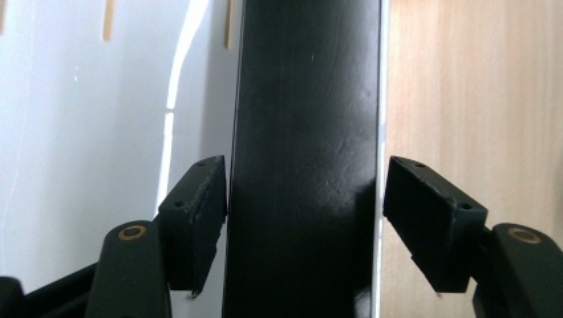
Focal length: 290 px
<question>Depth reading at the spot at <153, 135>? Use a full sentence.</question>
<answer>The z-distance from the camera to the spot at <153, 135> is 15.0 centimeters.</answer>
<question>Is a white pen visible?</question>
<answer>no</answer>
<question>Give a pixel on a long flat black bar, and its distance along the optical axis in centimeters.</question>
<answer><306, 153>, 8.2 centimeters</answer>
